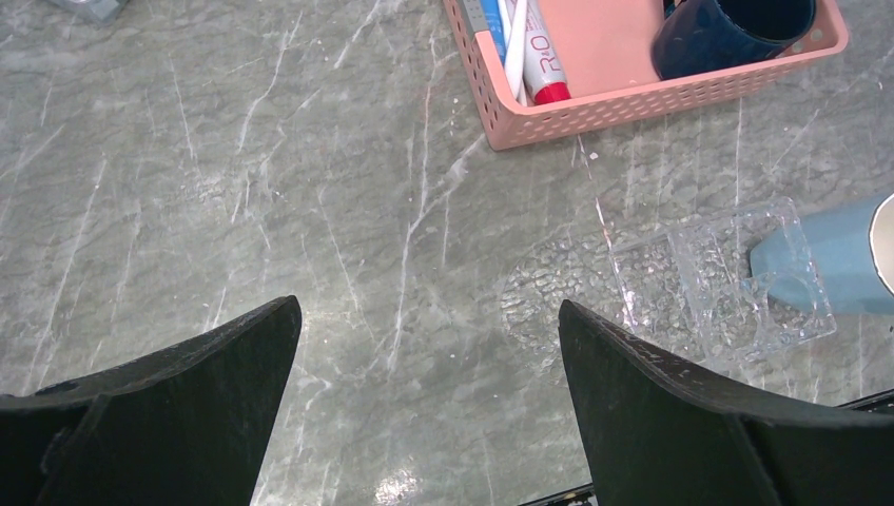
1. State the distance between the gripper fingertips and the pale blue mug at (849, 232). [inches]
12.3 inches
2. Say the depth of the basket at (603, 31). [inches]
16.3 inches
3. Compute the lateral displacement of the dark blue mug at (718, 34) from the center of the fingertips. [inches]
right by 8.3 inches
4. What's the approach distance from the fingertips to the dark blue mug at (718, 34), in inches?
10.6 inches
5. Give the lateral move that would center the gripper on the basket. [inches]
right by 5.8 inches
